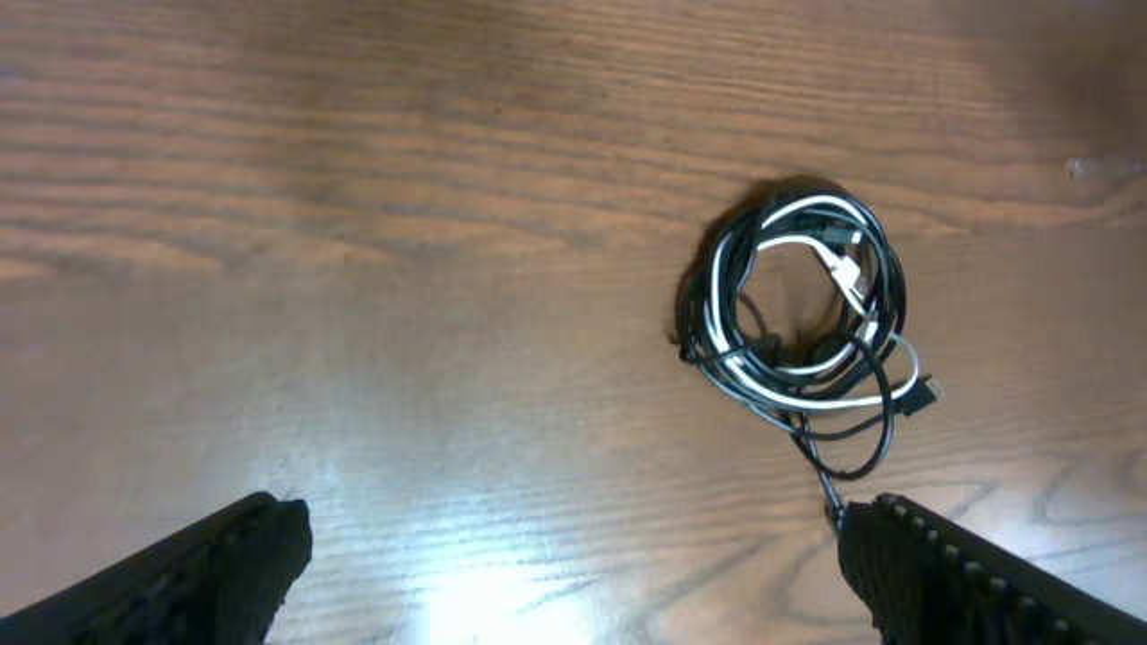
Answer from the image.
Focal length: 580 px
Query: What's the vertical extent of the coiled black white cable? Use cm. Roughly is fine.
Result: 4 centimeters.
